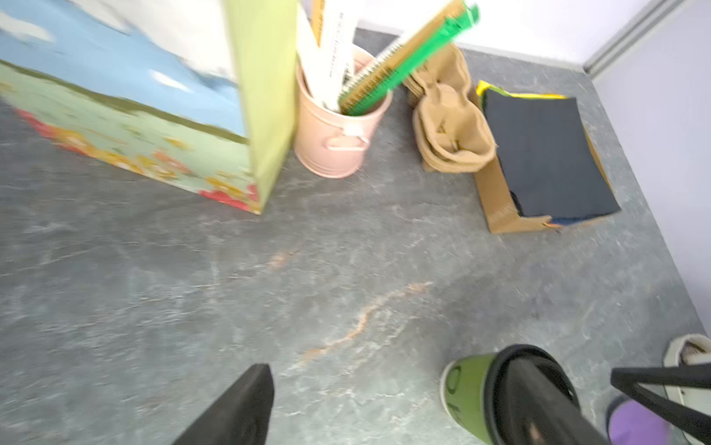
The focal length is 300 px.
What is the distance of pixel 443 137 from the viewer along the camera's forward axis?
42.1 cm

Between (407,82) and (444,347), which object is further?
(407,82)

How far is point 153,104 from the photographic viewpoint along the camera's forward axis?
0.21 metres

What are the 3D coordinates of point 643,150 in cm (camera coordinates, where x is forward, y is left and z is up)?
(54.7, -59.3, 13.9)

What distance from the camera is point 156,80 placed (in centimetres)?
18.8

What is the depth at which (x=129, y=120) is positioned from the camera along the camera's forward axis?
0.781 feet

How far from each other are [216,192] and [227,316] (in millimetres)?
118

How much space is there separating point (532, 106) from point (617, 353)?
0.37 m

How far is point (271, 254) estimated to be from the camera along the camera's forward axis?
0.34 m

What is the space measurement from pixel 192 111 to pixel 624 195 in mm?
697

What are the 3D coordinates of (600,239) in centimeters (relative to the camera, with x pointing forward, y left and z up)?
(46.4, -41.7, -2.7)

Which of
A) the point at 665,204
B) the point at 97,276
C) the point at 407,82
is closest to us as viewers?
the point at 97,276

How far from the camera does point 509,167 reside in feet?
1.31

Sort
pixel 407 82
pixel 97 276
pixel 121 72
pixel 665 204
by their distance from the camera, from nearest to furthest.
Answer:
pixel 121 72, pixel 97 276, pixel 407 82, pixel 665 204

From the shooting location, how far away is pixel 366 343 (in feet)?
1.09

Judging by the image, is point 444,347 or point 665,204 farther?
point 665,204

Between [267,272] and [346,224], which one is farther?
[346,224]

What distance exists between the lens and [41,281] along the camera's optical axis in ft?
0.96

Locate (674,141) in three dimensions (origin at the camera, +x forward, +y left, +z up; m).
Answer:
(0.505, -0.613, 0.145)

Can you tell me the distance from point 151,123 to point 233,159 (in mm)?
57

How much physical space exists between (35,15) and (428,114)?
33.9 centimetres

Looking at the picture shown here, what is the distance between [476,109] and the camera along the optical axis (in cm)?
40.9

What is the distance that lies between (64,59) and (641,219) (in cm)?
78.1
